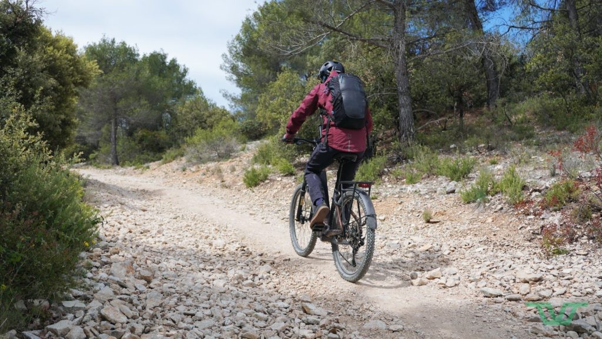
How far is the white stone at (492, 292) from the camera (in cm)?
383.9
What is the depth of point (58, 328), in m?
2.598
